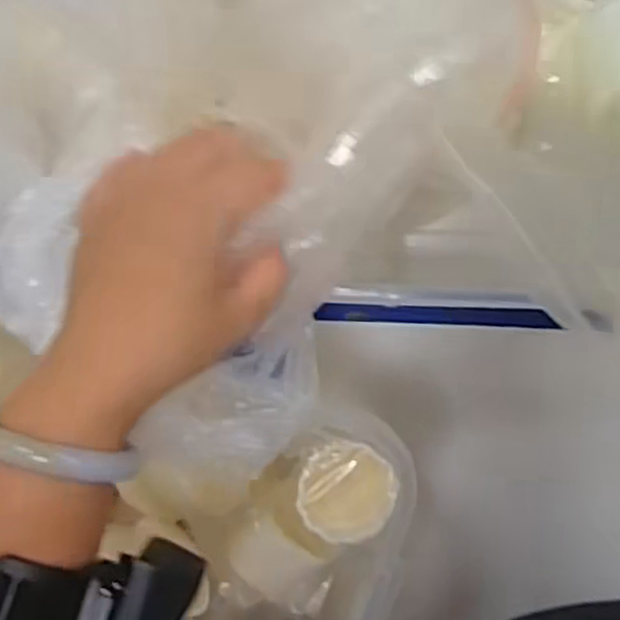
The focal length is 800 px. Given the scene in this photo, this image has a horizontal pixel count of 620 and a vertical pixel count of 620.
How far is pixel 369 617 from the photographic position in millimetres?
417

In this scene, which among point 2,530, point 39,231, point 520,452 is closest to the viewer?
point 2,530

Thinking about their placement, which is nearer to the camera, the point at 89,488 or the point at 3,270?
the point at 89,488

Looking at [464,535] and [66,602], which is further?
[464,535]

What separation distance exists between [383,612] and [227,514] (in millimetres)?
101

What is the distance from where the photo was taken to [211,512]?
44.5 centimetres

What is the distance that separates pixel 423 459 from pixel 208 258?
0.946 ft

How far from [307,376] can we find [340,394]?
173mm

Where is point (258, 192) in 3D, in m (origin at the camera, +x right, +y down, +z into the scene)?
(-0.021, -0.050, 0.350)

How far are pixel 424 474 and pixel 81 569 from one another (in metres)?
0.289

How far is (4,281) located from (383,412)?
277mm

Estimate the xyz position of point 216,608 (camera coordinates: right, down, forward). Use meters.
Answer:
(-0.057, 0.184, 0.490)

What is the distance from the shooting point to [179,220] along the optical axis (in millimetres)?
334

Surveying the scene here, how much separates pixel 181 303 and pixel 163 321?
1.0 centimetres

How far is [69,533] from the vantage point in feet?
1.067

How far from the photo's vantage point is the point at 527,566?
0.564 meters

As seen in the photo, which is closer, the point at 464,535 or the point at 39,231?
the point at 39,231

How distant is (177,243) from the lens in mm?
331

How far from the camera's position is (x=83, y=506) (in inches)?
12.96

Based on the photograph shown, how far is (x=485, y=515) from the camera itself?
565 millimetres

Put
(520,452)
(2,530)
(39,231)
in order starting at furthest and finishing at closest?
(520,452) → (39,231) → (2,530)

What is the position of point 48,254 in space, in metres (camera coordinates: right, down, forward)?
(-0.119, -0.025, 0.381)

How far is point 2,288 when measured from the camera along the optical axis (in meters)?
0.387
